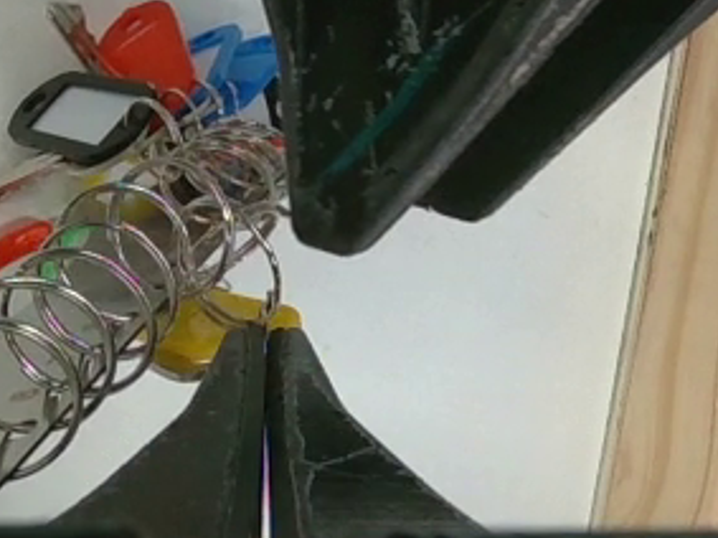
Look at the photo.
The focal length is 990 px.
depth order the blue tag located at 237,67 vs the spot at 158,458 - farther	the blue tag located at 237,67
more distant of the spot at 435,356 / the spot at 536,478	the spot at 536,478
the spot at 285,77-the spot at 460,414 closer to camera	the spot at 285,77
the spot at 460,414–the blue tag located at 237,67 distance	170 mm
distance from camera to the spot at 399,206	132 mm
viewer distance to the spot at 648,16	137 mm
